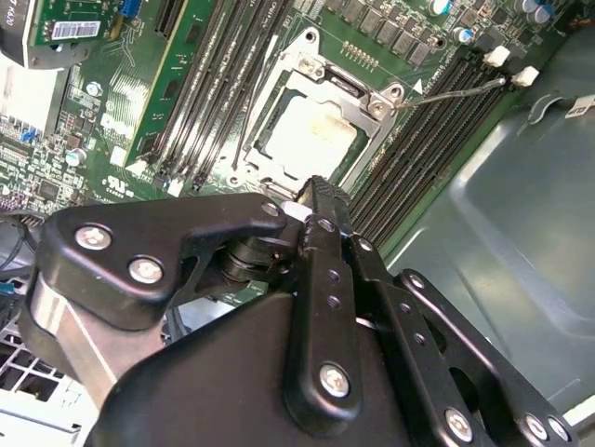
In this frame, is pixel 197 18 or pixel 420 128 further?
pixel 420 128

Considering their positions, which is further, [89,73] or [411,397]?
[89,73]

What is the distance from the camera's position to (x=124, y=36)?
194 millimetres

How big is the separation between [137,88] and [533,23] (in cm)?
21.5

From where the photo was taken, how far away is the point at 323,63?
196 mm

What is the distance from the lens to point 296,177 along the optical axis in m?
0.225

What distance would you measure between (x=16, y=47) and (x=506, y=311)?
0.724 feet

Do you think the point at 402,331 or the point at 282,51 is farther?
the point at 282,51

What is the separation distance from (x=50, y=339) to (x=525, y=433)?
0.098 meters

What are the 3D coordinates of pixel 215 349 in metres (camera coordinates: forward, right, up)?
(0.065, -0.014, -0.023)

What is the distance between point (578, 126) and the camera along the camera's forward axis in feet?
0.552

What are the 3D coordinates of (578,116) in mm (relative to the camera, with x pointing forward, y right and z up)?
(171, 132, 49)

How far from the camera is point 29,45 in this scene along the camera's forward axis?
0.134m

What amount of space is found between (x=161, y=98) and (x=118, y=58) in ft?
0.132

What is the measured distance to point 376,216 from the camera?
0.802 ft

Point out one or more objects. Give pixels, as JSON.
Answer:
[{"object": "thin wire lever", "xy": [474, 89]}]

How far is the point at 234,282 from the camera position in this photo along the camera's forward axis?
108 mm

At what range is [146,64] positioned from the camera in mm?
201
